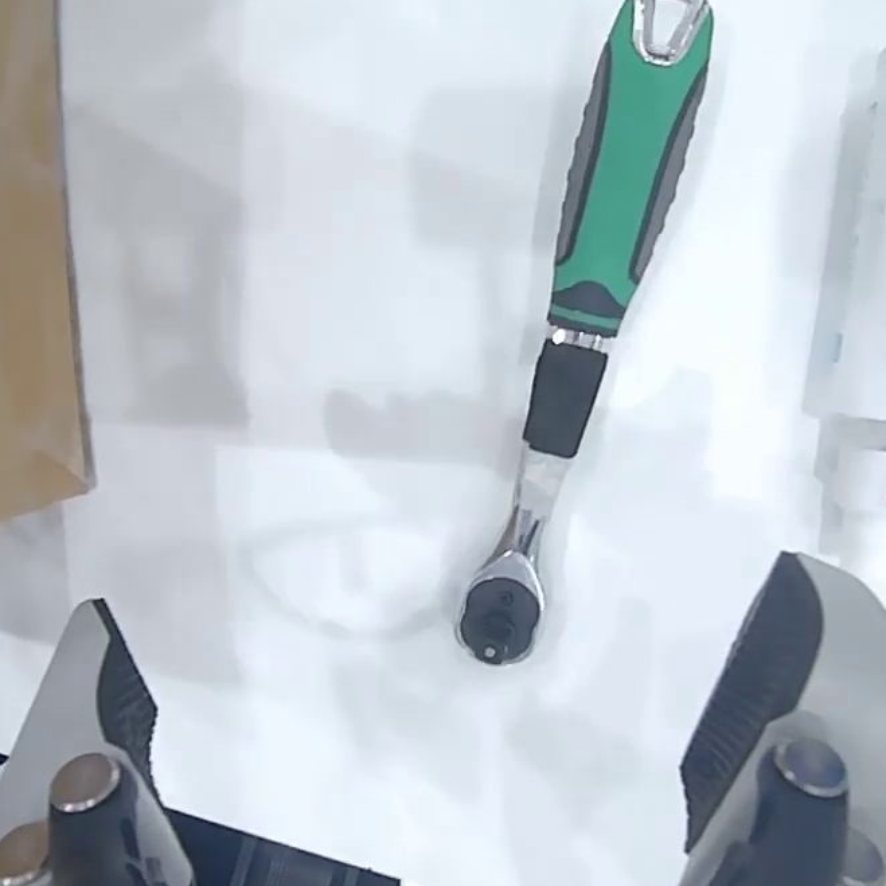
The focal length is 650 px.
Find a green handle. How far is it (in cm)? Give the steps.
Pixel: (647, 89)
Edges: (576, 143), (679, 171)
Size in the image = √((679 - 576)² + (171 - 143)²) = 107 px
Actual size ≈ 2.9 cm
Distance from the camera = focal length × actual size / size in the image = 650 × 2.9 / 107 = 17.6 cm
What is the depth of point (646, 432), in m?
0.22
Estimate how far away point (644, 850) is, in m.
0.27
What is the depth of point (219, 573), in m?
0.28
